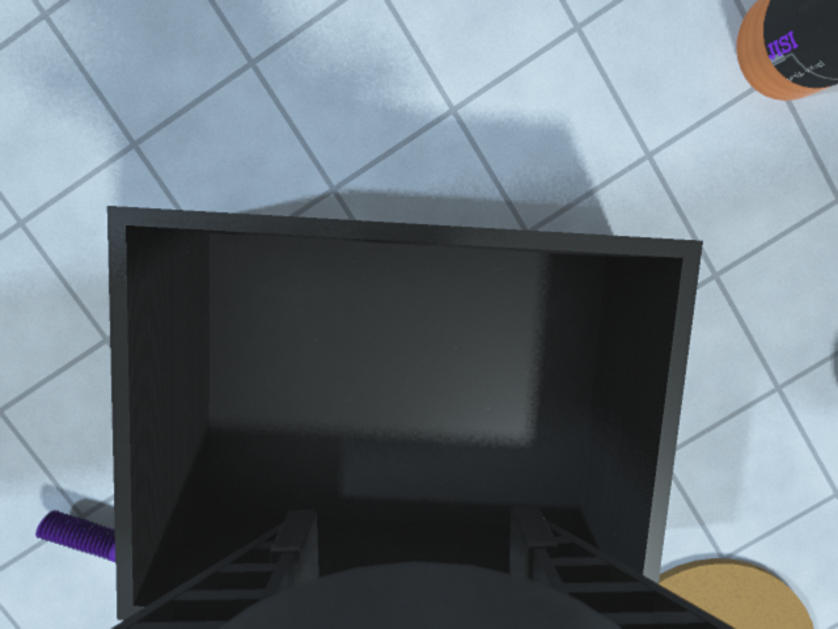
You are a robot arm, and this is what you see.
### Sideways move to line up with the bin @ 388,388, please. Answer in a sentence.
The left-right offset of the bin @ 388,388 with respect to the end effector is 11 mm to the left.

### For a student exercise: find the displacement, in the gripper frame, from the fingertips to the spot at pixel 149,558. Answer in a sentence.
Expressed in the hand's own frame, the displacement to the spot at pixel 149,558 is 91 mm to the left, 40 mm down and 56 mm forward.

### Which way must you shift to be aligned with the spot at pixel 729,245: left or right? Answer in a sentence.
The side of the gripper that the spot at pixel 729,245 is on is the right.

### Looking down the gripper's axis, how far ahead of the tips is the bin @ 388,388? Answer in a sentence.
Measured along the approach axis, the fingertips are short of the bin @ 388,388 by 102 mm.

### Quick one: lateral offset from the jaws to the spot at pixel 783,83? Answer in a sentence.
Measured sideways from the fingers, the position of the spot at pixel 783,83 is 142 mm to the right.

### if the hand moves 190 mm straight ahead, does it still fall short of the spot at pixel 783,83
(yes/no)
no

